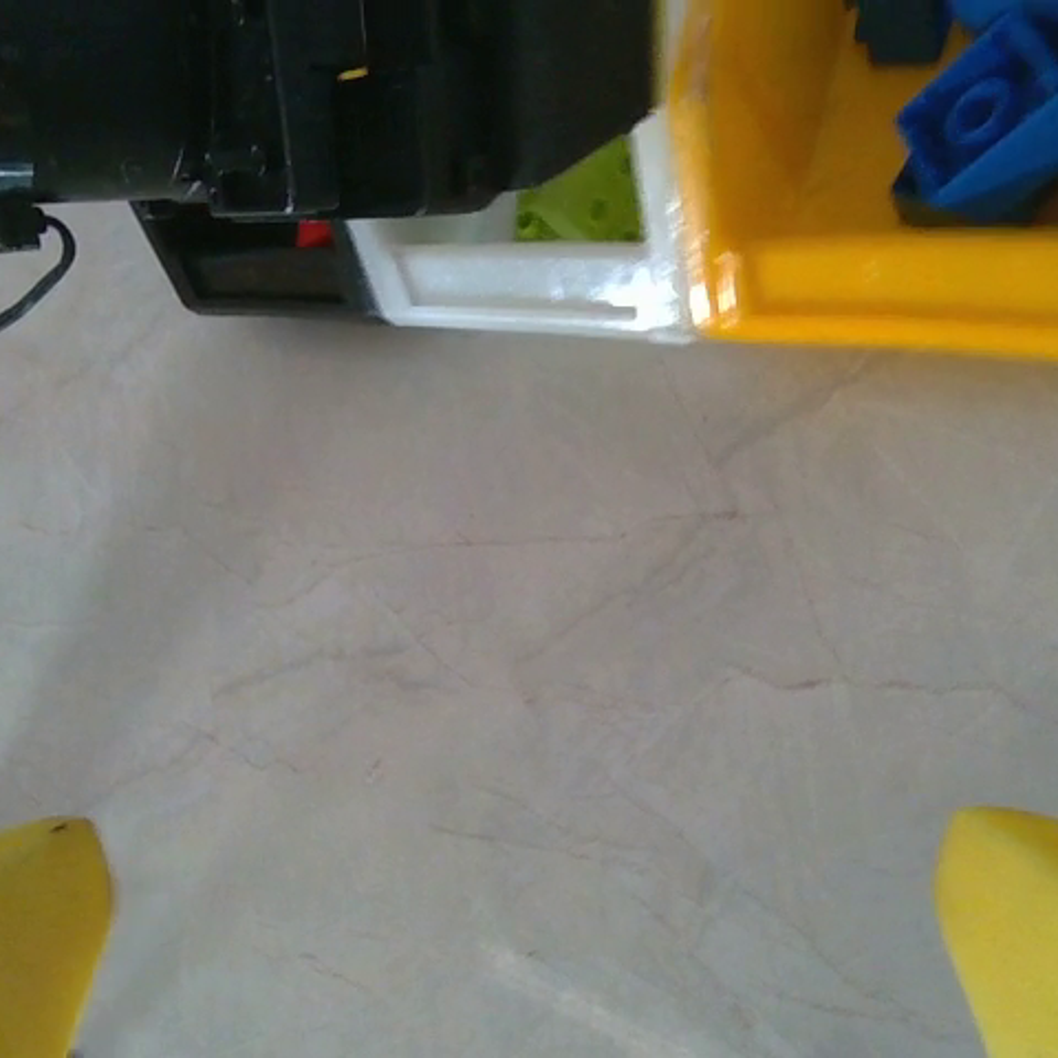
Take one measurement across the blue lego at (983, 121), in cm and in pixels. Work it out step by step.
Actual size ≈ 3.6 cm
Edge pixels: (943, 70), (1039, 191)
Size in the image = √((1039 - 943)² + (191 - 70)²) = 154 px
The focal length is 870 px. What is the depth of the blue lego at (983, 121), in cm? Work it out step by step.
Distance from the camera = focal length · actual size / size in the image = 870 · 3.6 / 154 = 20.3 cm
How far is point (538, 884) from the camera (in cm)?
27.2
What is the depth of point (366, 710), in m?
0.322
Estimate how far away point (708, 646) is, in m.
0.257
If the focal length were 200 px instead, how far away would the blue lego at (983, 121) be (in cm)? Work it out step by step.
Distance from the camera = focal length · actual size / size in the image = 200 · 3.6 / 154 = 4.7 cm
